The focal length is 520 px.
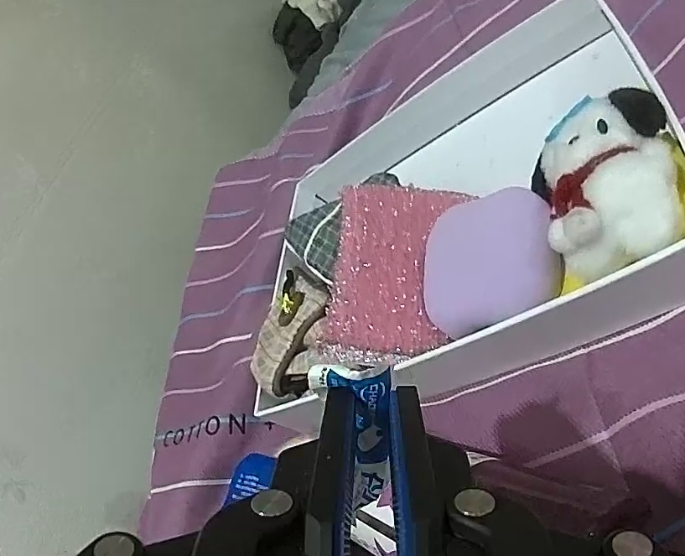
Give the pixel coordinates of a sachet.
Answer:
(363, 436)

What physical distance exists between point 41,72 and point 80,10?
0.478 ft

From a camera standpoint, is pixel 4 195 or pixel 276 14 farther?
pixel 276 14

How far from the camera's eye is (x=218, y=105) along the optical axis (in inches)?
30.23

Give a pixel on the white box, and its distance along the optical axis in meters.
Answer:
(609,306), 0.169 meters

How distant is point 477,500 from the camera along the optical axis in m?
0.077

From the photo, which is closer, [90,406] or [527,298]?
[527,298]

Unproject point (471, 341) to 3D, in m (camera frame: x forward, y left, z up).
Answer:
(0.195, -0.050, -0.025)

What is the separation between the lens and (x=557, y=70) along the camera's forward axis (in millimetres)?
278

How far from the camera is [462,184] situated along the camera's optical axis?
305mm

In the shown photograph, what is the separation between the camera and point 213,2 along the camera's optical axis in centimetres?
83.2

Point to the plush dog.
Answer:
(604,201)

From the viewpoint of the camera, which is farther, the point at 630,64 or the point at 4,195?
the point at 4,195

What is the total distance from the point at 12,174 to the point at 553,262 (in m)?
0.586

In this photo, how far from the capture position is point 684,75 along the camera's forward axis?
0.200 meters

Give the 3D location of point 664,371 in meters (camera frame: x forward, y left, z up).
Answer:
(0.156, -0.114, -0.034)

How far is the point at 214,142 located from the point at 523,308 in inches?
25.43

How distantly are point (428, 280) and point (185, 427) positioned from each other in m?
0.224

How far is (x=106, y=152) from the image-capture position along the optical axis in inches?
24.05

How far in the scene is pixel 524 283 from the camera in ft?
0.621
